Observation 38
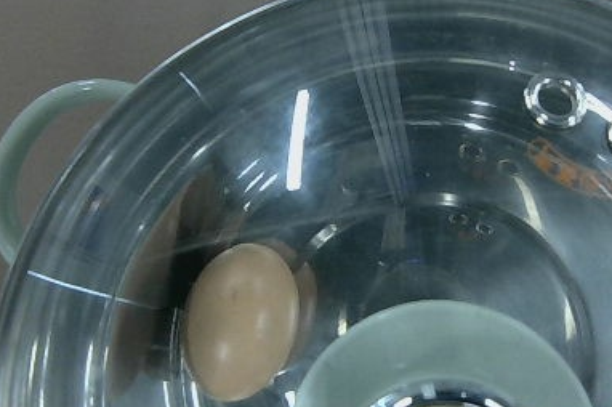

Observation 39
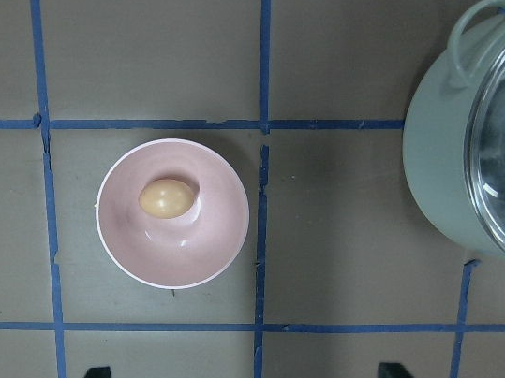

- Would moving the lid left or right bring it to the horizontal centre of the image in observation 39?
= left
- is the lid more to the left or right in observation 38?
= right
